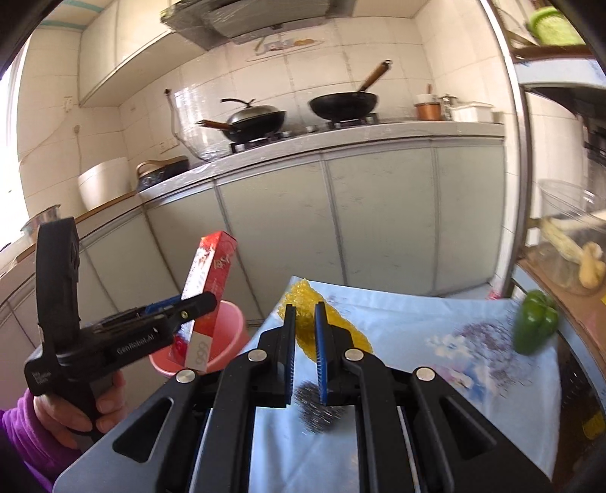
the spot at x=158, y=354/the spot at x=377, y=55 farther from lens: The spot at x=377, y=55.
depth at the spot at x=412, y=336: 0.312 m.
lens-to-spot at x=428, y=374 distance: 0.063 m.
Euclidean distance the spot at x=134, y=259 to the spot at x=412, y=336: 0.946 m.
